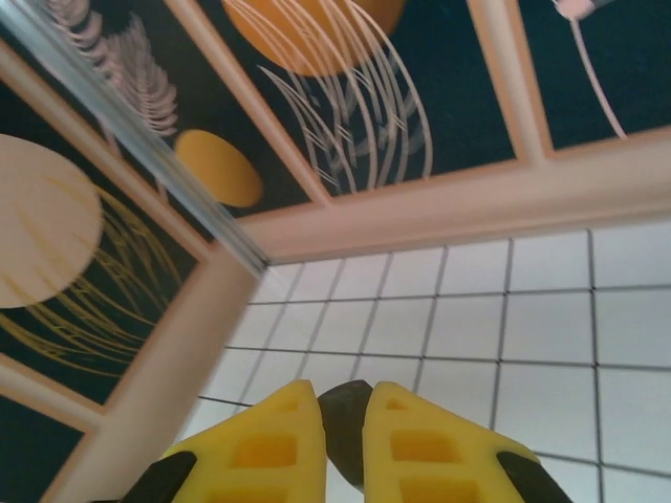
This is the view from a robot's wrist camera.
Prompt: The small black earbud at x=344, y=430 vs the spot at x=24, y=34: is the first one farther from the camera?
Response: No.

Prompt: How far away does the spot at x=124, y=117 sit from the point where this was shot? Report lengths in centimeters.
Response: 72.1 centimeters.

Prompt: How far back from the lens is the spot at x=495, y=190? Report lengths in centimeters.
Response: 59.6 centimeters.

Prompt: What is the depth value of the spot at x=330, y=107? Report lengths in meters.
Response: 0.582 meters.

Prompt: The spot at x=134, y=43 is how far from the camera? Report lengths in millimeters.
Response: 607 millimeters.

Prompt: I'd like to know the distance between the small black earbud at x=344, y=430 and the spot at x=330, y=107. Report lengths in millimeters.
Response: 549 millimeters.

